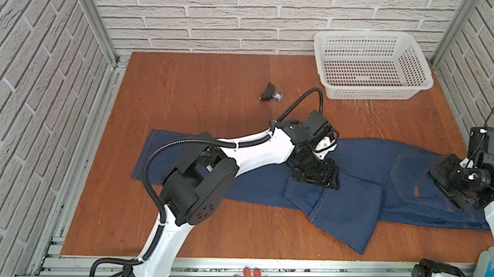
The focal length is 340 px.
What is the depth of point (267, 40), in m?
1.23
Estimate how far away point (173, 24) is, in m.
1.17
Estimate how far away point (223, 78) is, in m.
1.19
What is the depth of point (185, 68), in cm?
122.1
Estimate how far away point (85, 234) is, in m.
0.85
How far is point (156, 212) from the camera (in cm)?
88.2
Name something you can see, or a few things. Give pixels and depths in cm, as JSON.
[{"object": "small black clip object", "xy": [269, 93], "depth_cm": 112.1}, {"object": "white plastic laundry basket", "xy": [350, 65], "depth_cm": 123.4}]
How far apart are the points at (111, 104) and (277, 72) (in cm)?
57.4
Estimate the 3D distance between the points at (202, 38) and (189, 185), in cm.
75.8
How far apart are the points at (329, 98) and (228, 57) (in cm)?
40.2
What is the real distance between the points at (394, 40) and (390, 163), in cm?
48.4
